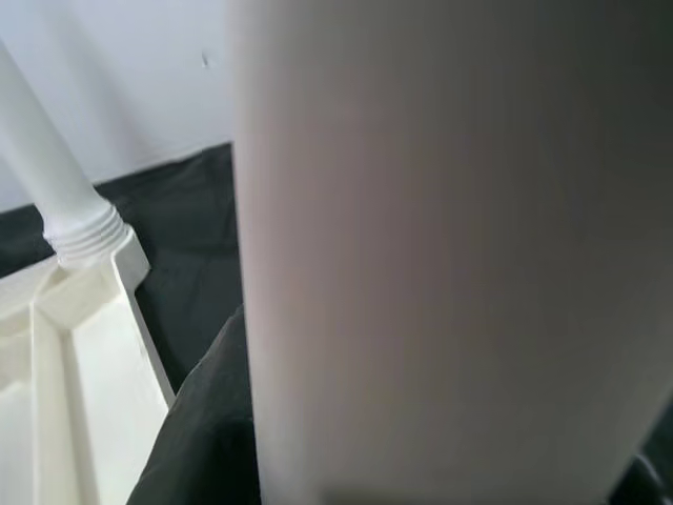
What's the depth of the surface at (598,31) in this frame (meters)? 0.04 m
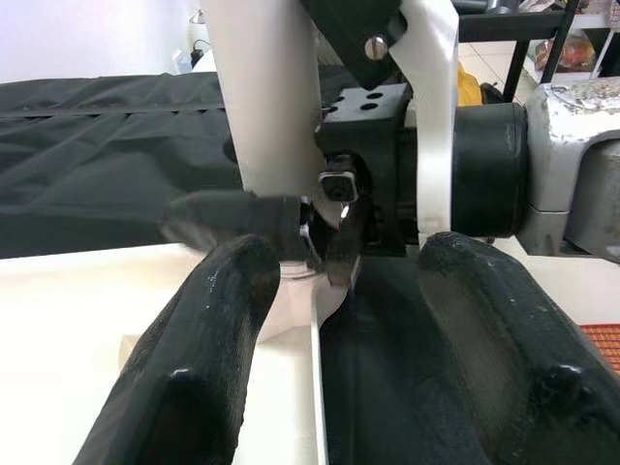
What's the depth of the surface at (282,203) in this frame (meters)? 0.12 m
